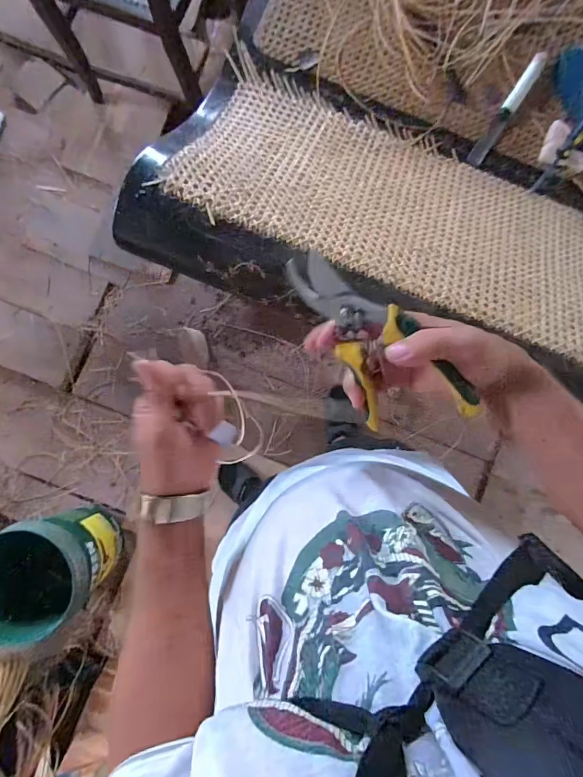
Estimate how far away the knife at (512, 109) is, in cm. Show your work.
Opposite edges: (545, 52), (471, 166)
Physical size across the line of sight ≈ 21.7 cm
Apparent size = √((545 − 471)² + (166 − 52)²) = 136 px
Focal length ≈ 400 px
Distance from the camera = focal length × physical size ÷ apparent size = 400 × 21.7 ÷ 136 = 63.8 cm
